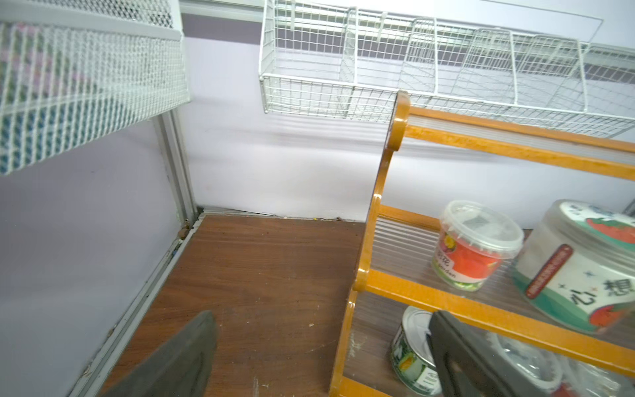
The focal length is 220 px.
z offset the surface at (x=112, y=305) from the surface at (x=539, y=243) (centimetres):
12.6
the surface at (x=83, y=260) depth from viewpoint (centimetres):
30.2
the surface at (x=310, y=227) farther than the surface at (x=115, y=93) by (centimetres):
36.4
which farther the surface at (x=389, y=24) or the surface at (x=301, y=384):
surface at (x=389, y=24)
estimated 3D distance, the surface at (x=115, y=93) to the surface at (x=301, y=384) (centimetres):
33.5
